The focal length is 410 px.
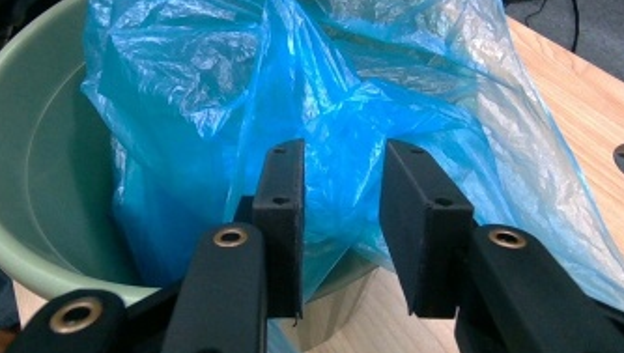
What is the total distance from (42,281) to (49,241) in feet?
0.158

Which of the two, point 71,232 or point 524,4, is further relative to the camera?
point 524,4

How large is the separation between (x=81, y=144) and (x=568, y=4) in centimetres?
181.2

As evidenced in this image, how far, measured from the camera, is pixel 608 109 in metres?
0.411

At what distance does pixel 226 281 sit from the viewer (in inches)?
2.39

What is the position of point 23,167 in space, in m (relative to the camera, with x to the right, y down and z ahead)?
(-0.128, -0.004, 0.176)

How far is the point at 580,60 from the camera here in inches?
17.85

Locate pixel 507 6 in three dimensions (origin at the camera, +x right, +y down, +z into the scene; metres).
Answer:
(0.745, -0.649, 1.525)

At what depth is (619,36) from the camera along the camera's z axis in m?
1.400

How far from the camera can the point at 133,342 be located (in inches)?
2.51

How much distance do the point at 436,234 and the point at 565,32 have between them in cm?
168.6

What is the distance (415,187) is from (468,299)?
0.023m

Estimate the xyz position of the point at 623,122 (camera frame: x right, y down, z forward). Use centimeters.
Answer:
(30.6, -5.4, 40.1)

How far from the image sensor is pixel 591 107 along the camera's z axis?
0.413 m

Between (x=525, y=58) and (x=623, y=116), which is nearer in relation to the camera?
(x=623, y=116)

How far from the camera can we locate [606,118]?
40.4 cm

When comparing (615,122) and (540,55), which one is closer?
(615,122)

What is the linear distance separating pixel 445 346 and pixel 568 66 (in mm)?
347

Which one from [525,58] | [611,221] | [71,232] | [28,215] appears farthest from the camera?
[525,58]

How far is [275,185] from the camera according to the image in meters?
0.082

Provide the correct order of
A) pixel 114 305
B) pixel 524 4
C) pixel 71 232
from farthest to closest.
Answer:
pixel 524 4, pixel 71 232, pixel 114 305

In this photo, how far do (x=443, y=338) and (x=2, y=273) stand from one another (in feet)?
1.277

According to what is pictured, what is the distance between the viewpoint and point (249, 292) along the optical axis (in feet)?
0.193
